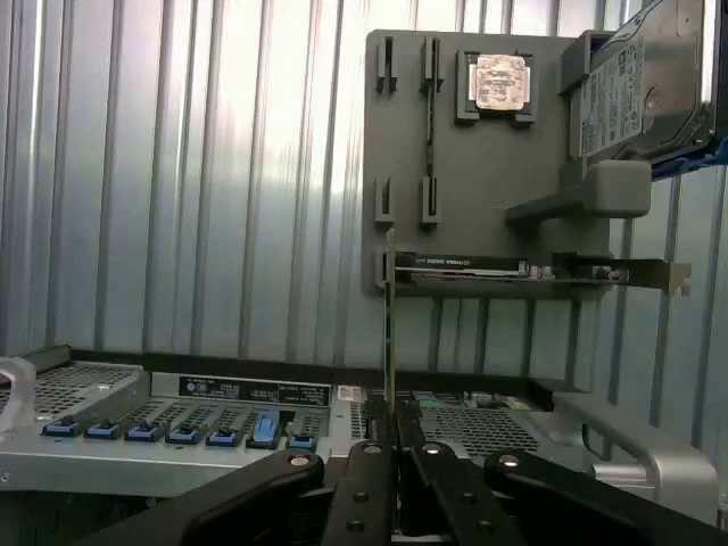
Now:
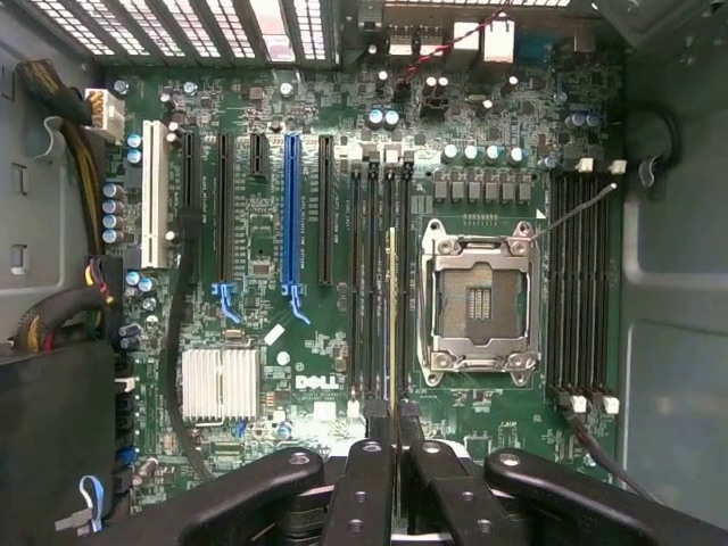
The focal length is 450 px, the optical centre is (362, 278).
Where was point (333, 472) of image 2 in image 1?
on the gripper
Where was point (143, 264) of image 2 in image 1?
out of view
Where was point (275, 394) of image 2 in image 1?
out of view
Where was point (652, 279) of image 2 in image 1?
out of view
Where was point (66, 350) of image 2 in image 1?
out of view
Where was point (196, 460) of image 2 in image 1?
out of view
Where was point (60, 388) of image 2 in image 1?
out of view
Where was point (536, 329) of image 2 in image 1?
out of view
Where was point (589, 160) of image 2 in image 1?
hidden
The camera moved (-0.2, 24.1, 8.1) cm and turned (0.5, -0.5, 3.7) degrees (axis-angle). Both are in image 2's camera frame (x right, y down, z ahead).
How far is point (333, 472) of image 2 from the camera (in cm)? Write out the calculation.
Same point in image 1: it moves with the camera, so can't triangulate
Depth ~ 10.2 cm
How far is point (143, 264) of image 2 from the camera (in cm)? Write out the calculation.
Same point in image 1: out of view, so can't triangulate
Depth ~ 26.1 cm
